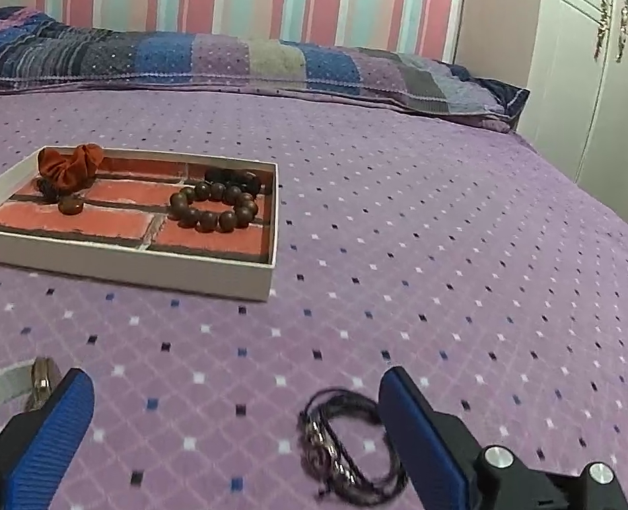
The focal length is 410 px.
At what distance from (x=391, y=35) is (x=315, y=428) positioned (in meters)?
1.809

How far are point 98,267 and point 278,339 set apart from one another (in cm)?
15.7

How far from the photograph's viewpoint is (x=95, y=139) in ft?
1.947

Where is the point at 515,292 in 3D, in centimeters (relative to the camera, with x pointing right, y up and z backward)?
(22.7, -4.0, -41.5)

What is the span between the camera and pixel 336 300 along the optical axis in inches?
13.64

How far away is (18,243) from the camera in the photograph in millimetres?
280

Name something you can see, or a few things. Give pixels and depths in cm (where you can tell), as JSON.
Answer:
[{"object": "brown bead bracelet", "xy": [216, 209]}, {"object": "black braided bracelet", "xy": [341, 458]}, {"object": "white tray", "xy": [100, 260], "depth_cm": 29.4}, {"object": "orange scrunchie", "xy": [69, 166], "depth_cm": 40.9}, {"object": "purple dotted bedspread", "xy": [430, 275], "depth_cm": 41.1}]

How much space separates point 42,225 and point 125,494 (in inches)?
12.05

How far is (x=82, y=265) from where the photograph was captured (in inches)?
11.61

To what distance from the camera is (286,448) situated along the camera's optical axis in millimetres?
212

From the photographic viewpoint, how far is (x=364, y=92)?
113.9cm

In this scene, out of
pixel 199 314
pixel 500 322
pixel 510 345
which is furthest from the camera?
pixel 500 322

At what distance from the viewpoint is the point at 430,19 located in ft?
5.255

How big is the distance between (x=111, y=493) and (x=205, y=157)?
0.417m

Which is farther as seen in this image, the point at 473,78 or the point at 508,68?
the point at 473,78

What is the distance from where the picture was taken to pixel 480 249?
0.487m

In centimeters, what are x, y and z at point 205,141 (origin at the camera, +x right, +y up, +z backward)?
(-17.3, 18.7, -63.6)

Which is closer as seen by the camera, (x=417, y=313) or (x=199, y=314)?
(x=199, y=314)
